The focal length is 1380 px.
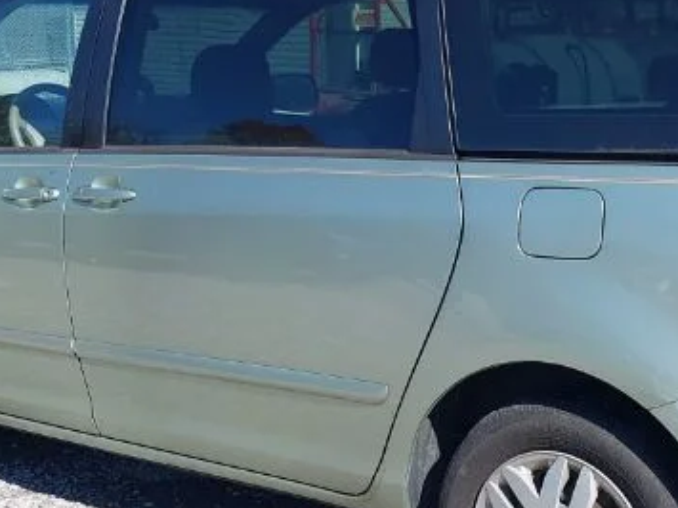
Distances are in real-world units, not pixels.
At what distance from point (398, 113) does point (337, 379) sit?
712mm

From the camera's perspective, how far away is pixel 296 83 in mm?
3807

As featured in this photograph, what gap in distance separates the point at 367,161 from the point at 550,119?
1.75 ft

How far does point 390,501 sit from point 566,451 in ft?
1.98

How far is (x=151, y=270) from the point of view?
157 inches

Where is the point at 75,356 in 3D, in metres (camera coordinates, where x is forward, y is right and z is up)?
(4.26, -0.80, -0.31)

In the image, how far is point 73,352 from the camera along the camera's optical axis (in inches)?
168

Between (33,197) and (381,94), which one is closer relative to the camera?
(381,94)

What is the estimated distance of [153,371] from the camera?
13.3ft

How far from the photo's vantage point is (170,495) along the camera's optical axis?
4769 mm

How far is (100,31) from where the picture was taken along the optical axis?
4269 millimetres

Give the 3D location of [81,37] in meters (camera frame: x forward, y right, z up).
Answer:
(4.34, -0.79, 0.67)

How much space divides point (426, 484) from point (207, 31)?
1.48m

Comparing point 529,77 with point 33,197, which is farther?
point 33,197

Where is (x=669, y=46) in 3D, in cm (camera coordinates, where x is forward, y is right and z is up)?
(313, 76, 48)

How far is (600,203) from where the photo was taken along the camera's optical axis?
3116 mm

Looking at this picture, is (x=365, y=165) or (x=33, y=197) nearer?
(x=365, y=165)

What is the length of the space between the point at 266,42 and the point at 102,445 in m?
1.38

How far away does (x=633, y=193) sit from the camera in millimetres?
3075

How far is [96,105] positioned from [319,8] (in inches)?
32.1

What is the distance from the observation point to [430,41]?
350cm
